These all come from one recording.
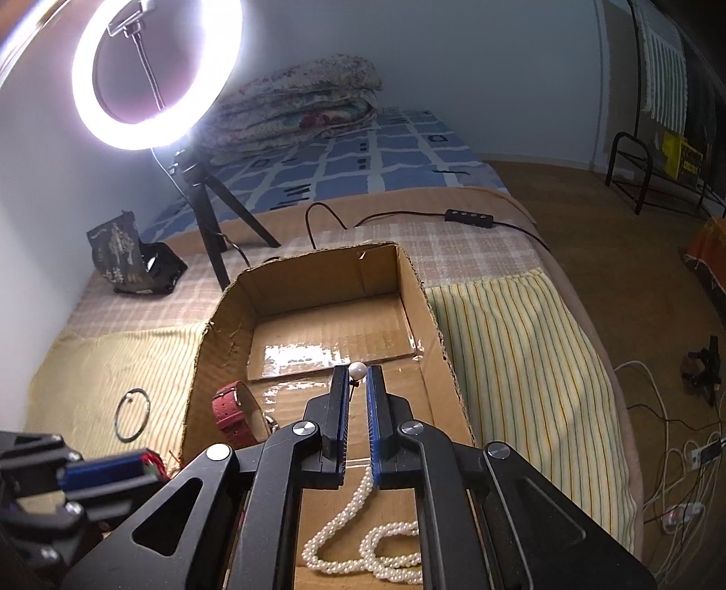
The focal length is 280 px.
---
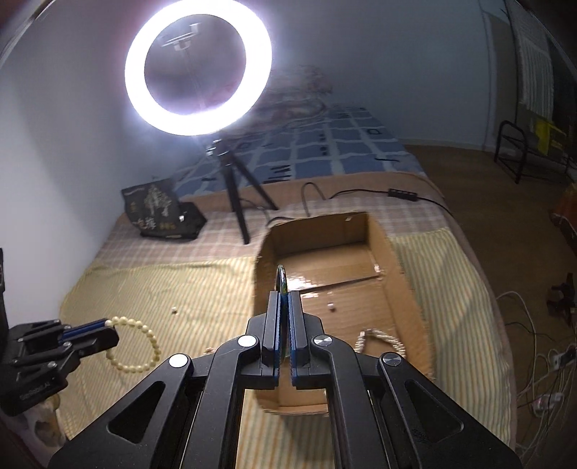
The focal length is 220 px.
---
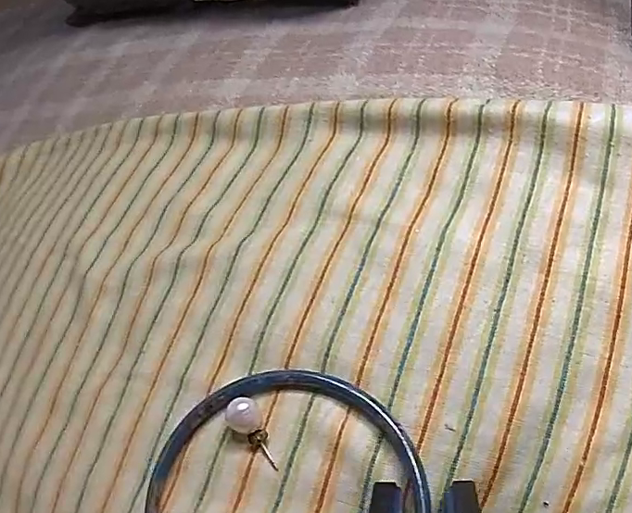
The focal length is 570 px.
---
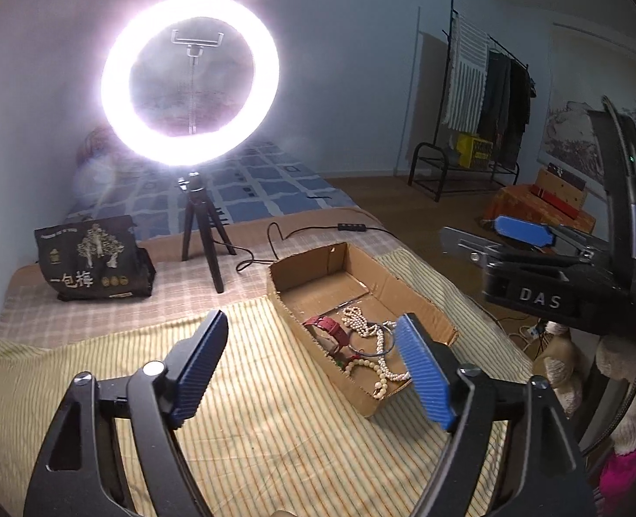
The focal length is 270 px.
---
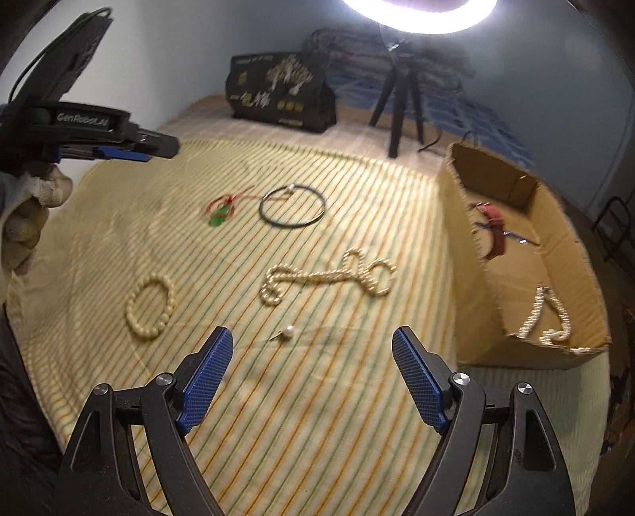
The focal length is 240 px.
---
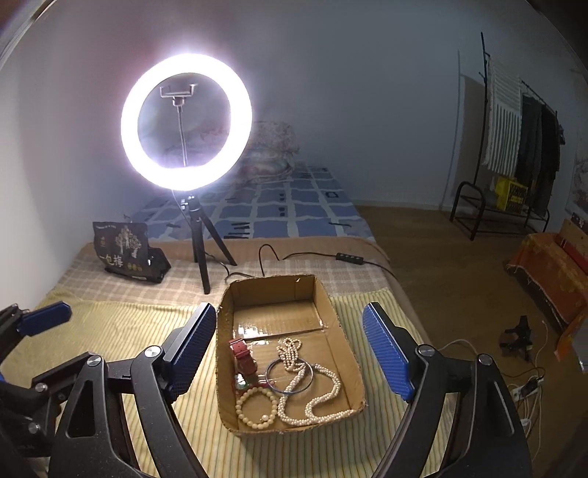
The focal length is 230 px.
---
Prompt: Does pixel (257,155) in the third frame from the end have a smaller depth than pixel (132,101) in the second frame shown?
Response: No

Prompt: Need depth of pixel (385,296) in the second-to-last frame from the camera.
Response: 186 mm

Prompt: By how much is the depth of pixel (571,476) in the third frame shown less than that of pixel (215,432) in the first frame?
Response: 73 mm

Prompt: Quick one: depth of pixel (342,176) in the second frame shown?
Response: 539 mm

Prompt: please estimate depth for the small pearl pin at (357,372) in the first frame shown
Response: 127 mm

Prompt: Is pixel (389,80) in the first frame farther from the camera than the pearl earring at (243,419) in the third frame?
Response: Yes

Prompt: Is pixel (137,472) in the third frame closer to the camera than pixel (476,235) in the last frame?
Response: Yes

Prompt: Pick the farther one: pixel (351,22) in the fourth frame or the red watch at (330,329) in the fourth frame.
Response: Pixel (351,22) in the fourth frame

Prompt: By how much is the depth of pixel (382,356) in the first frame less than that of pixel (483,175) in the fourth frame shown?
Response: 2279 mm

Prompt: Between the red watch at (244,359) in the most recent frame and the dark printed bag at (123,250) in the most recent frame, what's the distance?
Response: 412 mm

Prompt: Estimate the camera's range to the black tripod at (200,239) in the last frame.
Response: 446 mm

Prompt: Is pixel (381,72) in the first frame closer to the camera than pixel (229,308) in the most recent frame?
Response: No

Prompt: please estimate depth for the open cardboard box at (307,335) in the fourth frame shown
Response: 316 mm

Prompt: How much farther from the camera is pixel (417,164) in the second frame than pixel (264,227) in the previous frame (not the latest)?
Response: 319 mm

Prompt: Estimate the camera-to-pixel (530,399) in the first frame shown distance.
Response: 179 mm

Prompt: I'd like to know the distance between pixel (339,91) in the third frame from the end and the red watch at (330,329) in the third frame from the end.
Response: 1770 mm

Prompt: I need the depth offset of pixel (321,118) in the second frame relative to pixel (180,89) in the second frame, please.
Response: 721 mm

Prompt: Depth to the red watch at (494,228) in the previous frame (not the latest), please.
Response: 161 mm

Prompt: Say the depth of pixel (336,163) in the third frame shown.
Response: 173 mm

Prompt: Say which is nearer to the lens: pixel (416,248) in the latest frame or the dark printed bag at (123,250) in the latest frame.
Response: The dark printed bag at (123,250) in the latest frame

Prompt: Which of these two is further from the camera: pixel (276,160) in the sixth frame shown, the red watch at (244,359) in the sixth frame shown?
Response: Pixel (276,160) in the sixth frame shown

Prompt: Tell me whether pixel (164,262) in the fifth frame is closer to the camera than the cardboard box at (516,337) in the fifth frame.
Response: No

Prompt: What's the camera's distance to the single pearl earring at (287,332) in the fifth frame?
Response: 166 mm

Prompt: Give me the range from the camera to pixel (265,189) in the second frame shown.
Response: 560 mm

